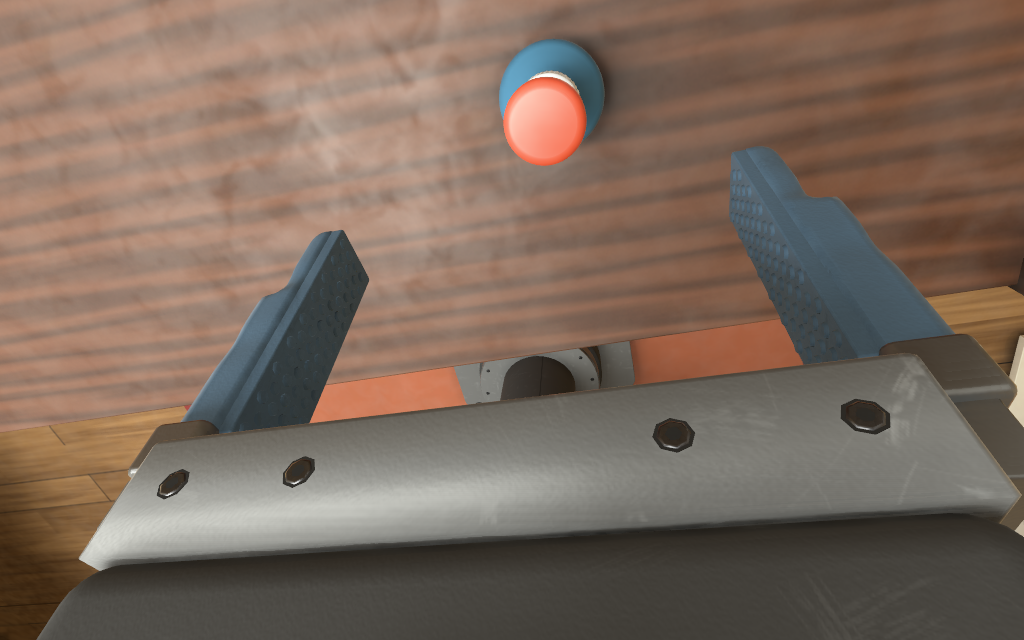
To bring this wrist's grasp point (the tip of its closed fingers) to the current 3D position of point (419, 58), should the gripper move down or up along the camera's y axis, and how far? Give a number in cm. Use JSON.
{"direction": "up", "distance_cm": 12.7}

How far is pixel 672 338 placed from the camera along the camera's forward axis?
1257 millimetres

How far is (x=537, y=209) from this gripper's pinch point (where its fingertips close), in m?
0.199

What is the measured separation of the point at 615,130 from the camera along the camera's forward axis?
0.317 m

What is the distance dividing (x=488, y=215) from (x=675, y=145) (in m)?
0.126

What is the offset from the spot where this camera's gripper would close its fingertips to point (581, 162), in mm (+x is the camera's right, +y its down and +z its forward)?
(39, -71, 176)

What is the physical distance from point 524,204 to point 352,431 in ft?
0.941

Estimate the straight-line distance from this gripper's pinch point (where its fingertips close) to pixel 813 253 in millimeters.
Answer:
76

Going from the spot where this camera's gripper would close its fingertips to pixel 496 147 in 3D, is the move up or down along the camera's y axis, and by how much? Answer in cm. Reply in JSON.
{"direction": "up", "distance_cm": 8.1}

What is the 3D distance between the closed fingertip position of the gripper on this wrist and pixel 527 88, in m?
0.081

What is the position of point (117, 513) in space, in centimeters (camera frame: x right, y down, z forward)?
(-5.7, 2.8, 7.4)

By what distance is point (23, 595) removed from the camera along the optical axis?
215.3 centimetres

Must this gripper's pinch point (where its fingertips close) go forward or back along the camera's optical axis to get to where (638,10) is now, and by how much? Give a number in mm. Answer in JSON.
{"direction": "forward", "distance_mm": 134}

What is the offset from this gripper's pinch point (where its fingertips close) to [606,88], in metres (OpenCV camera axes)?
(0.051, -0.109, 0.154)

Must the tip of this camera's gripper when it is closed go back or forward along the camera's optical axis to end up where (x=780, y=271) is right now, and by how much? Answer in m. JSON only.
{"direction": "back", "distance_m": 0.045}

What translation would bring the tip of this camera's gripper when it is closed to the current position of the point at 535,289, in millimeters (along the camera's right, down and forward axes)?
(12, 7, 222)

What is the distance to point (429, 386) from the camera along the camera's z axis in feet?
4.585

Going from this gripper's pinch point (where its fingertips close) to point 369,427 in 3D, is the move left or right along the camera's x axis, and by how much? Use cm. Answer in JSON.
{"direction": "left", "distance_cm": 2.6}

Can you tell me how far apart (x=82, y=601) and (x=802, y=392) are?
0.091 meters

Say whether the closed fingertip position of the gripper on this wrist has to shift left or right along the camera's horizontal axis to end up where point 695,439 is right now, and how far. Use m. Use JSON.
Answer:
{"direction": "right", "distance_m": 0.016}
